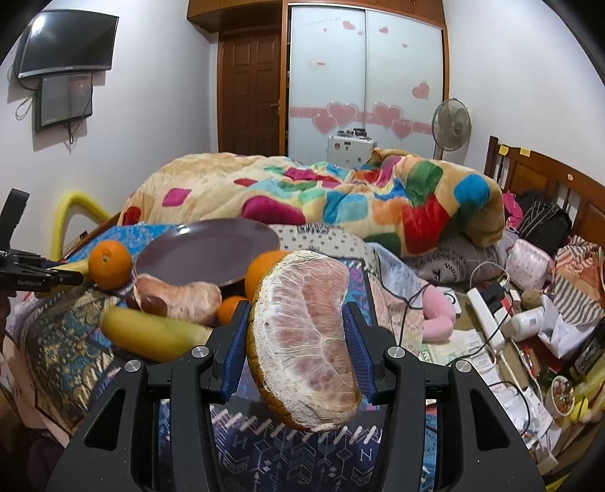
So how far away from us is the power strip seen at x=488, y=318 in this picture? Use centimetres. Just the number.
37.2
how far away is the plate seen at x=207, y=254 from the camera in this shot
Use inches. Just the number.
11.7
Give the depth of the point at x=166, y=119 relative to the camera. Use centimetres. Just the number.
162.3
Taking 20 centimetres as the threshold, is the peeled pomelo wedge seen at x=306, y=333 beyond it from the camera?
No
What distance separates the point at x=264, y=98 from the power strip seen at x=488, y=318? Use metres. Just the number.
2.775
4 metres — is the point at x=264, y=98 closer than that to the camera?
Yes
